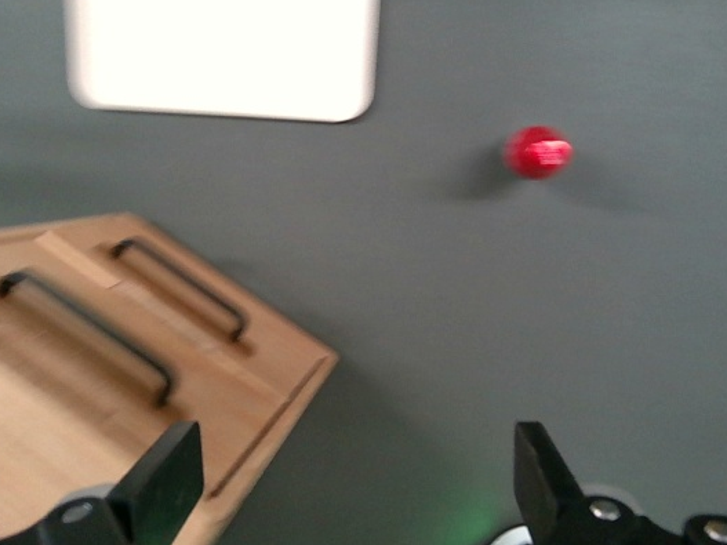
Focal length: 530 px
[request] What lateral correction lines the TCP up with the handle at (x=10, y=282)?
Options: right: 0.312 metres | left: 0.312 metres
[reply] left: 0.312 metres
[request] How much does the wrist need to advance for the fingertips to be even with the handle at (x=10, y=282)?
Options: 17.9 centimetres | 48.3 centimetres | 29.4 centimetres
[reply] 29.4 centimetres
